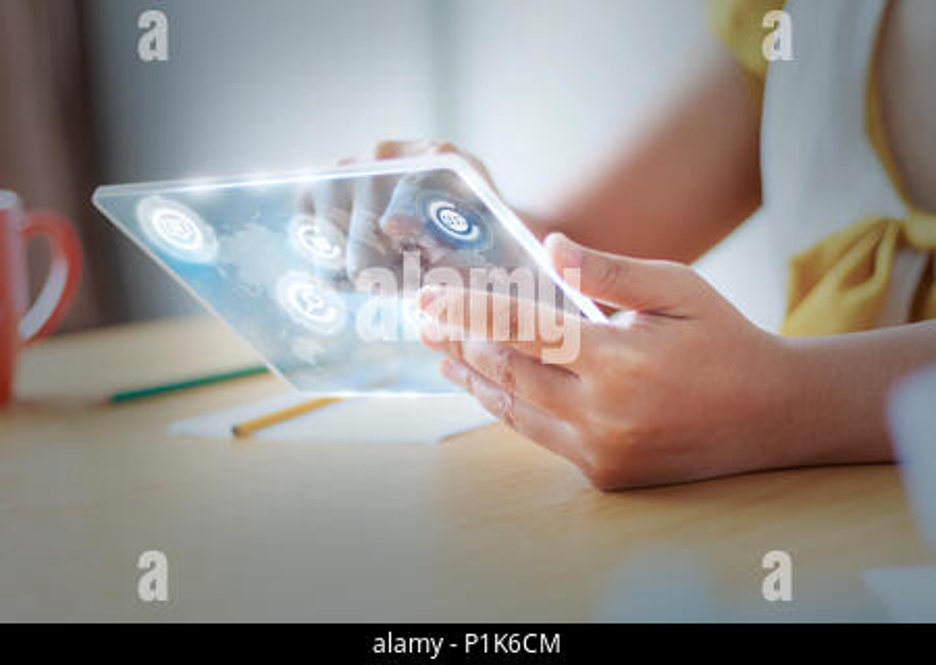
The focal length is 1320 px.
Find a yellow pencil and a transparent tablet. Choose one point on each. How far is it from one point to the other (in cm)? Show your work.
Yellow pencil: pixel (279, 416), depth ≈ 66.9 cm
Transparent tablet: pixel (335, 260), depth ≈ 59.5 cm
Difference in the image plane ≈ 8.3 cm
Depth difference = 66.9 − 59.5 = 7.4 cm
Straight-line distance = √(difference in the image plane² + depth difference²) = √(8.3² + 7.4²) = 11.1 cm
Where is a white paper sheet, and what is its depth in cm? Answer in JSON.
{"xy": [348, 418], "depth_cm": 66.7}
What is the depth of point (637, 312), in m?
0.54
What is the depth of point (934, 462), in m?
0.54
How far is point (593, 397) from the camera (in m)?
0.53
